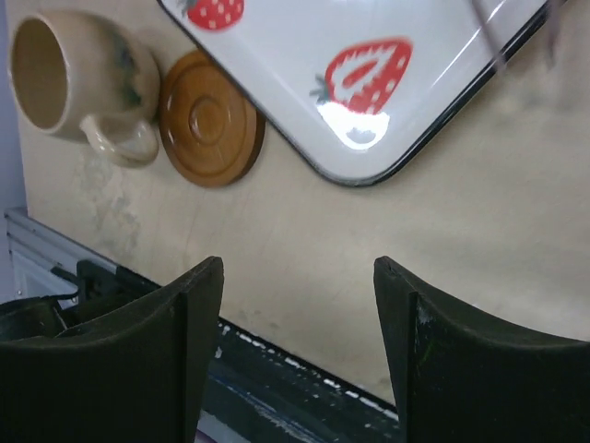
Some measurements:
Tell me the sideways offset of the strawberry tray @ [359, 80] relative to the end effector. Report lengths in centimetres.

Right by 3.9 cm.

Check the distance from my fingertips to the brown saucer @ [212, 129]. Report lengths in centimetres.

~19.1 cm.

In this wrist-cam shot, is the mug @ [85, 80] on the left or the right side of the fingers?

Left.

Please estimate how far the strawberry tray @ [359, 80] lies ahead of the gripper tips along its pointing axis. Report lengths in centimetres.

~13.4 cm.

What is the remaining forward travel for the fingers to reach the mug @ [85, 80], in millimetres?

~157 mm.

